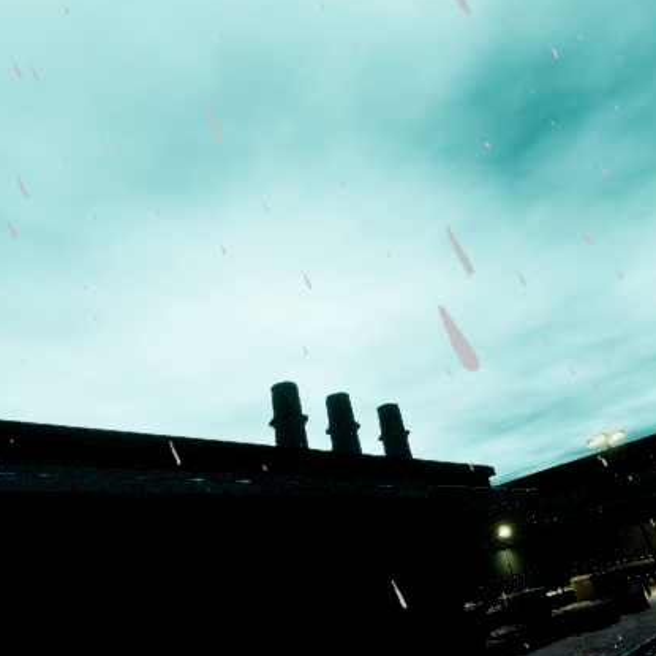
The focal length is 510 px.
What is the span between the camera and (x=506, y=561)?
22.3 metres

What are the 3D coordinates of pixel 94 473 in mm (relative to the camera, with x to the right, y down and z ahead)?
(-1769, 1137, 3831)

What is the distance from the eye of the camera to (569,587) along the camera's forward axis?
77.6 ft

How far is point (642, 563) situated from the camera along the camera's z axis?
35.1 meters

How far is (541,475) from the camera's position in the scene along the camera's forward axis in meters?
46.8

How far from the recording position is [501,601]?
17.5 metres

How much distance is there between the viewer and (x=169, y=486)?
13.5 ft

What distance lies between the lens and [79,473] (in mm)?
3766

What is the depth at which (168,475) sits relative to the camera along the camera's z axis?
4208 millimetres

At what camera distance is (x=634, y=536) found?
36.1m
